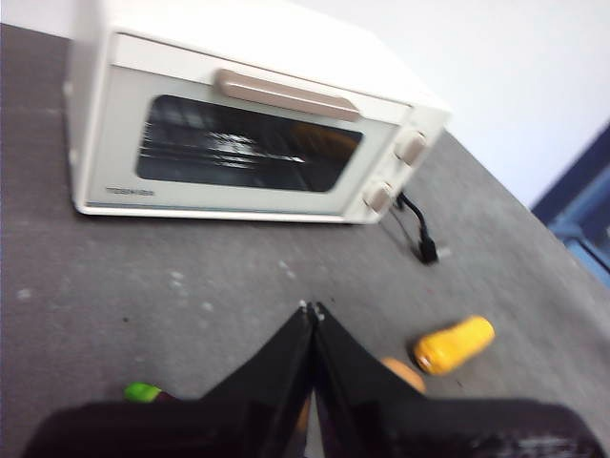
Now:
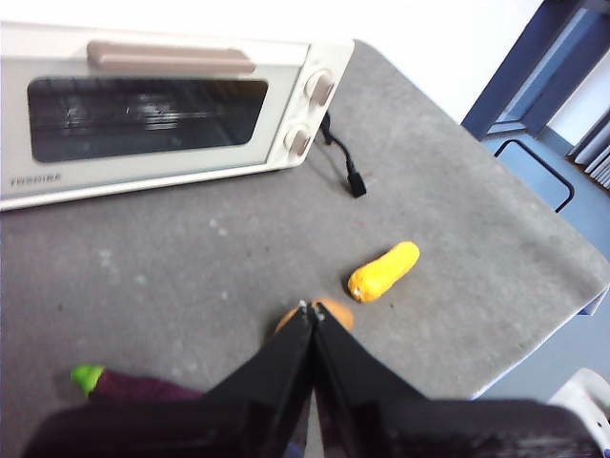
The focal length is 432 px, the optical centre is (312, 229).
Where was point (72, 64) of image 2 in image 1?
[196, 86]
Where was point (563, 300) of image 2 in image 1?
out of view
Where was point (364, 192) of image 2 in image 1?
[436, 260]
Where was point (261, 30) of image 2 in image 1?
[367, 81]
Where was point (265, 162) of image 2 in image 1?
[341, 214]
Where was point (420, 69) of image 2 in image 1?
[489, 157]
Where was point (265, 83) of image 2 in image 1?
[360, 136]
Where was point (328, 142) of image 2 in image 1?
[400, 207]
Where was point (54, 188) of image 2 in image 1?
[142, 203]
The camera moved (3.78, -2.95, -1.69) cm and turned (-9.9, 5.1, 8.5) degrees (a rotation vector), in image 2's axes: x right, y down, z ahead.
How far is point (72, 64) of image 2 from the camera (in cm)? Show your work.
Match in image 1: (196, 86)
Lens distortion: small
Corrected for the turn = (196, 86) rotated by (9.9, -5.1, -8.5) degrees = (115, 16)
Shift in y = 16 - 64 = -48 px
Pixels from centre = 16 - 229 = -213 px
Depth = (focal length * move down - pixels from centre * move ahead) / shift = (432 * (-2.95) - (-213) * (-1.69)) / (-48) = (-1274.4 - 359.97) / (-48) = -1634.37 / (-48) = 34.0 cm
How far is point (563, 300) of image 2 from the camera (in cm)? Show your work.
Match in image 1: out of view, so can't triangulate
Depth: about 66.1 cm
